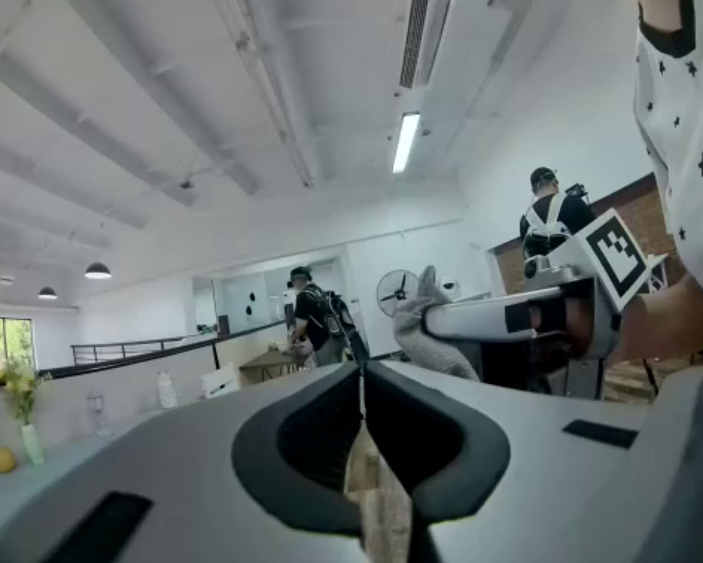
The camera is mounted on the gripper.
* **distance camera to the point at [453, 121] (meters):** 2.5
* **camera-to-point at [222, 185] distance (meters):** 3.7
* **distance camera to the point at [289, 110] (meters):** 2.1
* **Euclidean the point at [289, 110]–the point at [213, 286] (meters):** 4.7
